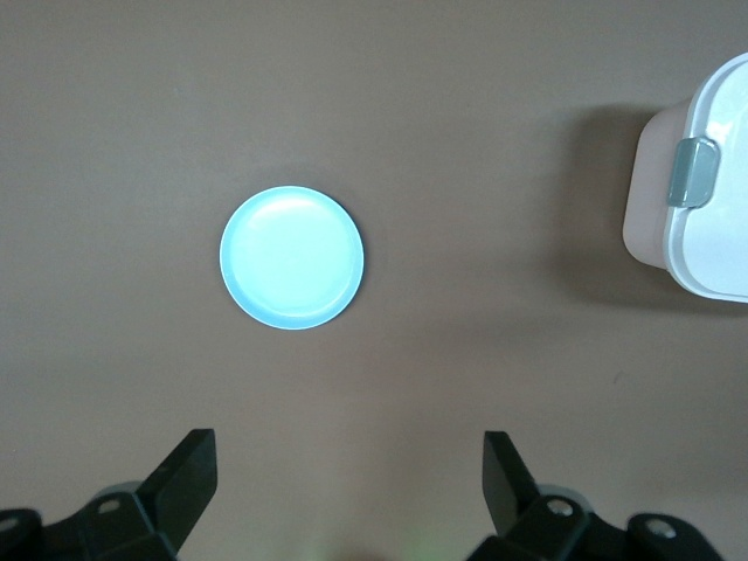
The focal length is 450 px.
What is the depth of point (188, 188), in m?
0.59
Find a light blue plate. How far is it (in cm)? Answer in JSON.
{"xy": [292, 250], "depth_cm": 59.7}
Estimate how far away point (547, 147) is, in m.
0.58
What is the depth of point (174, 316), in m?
0.62
